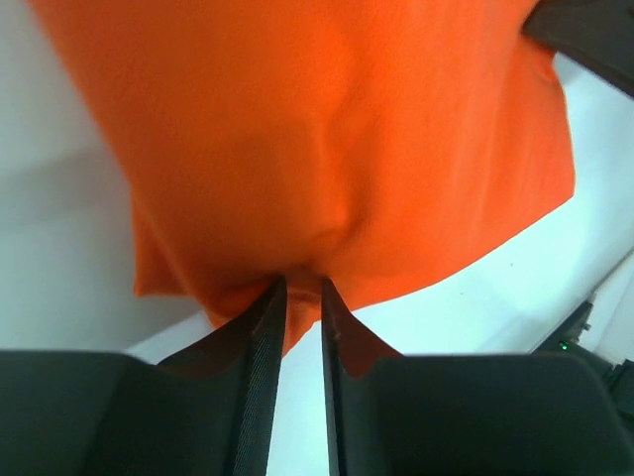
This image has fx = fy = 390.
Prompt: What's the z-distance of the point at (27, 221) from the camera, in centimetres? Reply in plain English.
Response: Relative to the camera, the point at (27, 221) sits at a depth of 9.6 cm.

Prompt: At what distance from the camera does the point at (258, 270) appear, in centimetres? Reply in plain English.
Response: The estimated depth of the point at (258, 270) from the camera is 14.0 cm.

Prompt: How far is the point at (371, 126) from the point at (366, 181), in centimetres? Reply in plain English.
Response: The estimated distance from the point at (366, 181) to the point at (371, 126) is 2.1 cm.

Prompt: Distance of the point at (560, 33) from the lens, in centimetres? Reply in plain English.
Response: The point at (560, 33) is at a depth of 16.7 cm.

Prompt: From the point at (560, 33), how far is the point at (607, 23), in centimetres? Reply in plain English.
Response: A string stretched from the point at (560, 33) to the point at (607, 23) would measure 1.6 cm.

